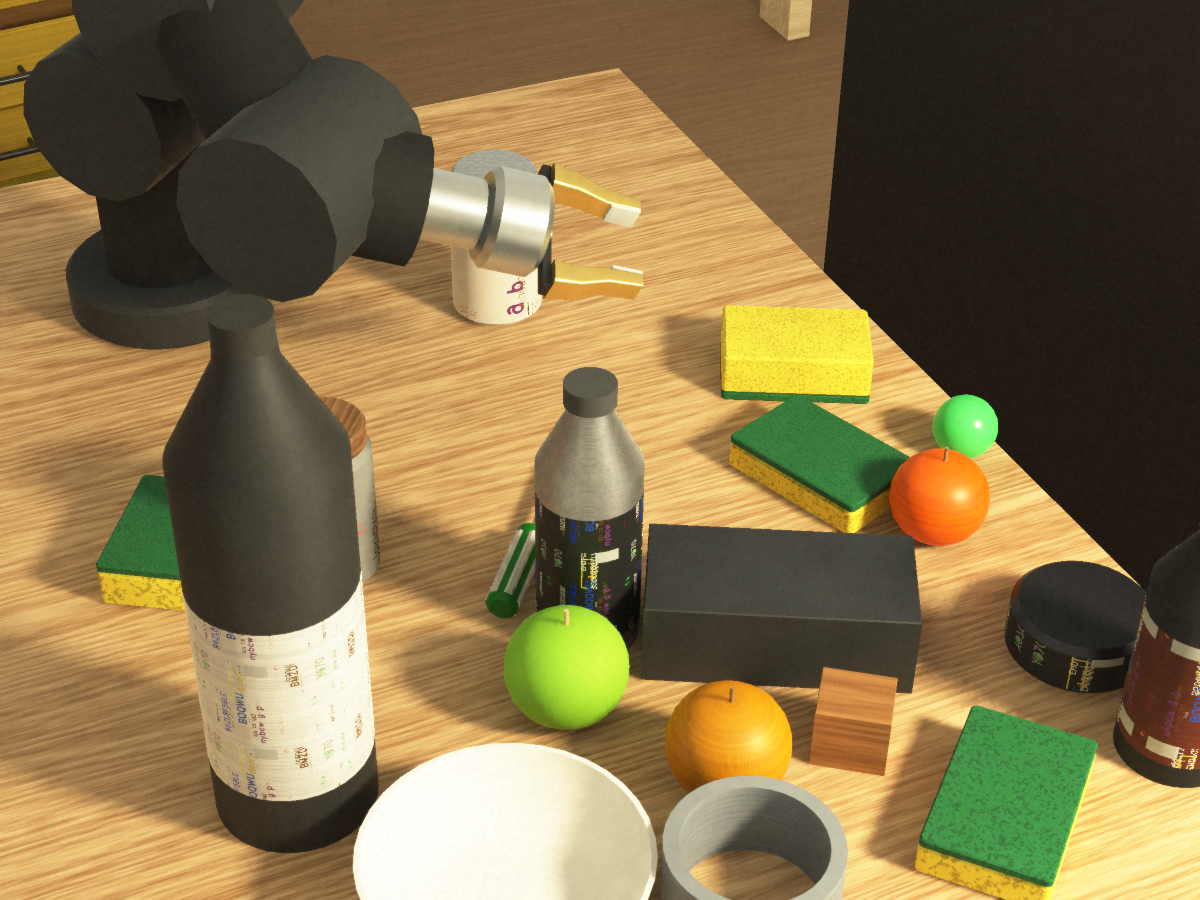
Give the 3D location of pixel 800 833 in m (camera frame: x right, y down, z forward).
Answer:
(0.104, 0.198, 1.010)

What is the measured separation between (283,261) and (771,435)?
341 mm

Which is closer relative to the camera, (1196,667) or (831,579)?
(1196,667)

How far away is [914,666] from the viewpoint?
1115 millimetres

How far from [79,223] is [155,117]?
11.08 inches

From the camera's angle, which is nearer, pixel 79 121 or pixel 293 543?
pixel 293 543

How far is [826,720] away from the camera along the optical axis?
1.060 metres

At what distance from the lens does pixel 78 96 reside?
129.4 cm

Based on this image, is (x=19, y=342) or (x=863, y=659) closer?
(x=863, y=659)

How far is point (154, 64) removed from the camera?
1.253 metres

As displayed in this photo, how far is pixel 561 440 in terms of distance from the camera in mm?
1073

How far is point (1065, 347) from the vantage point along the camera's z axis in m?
1.652

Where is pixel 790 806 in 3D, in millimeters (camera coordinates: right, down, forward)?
(98, 183, 1004)

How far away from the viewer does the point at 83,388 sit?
135.9 centimetres

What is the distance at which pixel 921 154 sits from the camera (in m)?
1.789

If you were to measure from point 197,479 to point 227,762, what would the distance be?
0.183 meters

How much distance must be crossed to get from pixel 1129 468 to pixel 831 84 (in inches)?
74.07
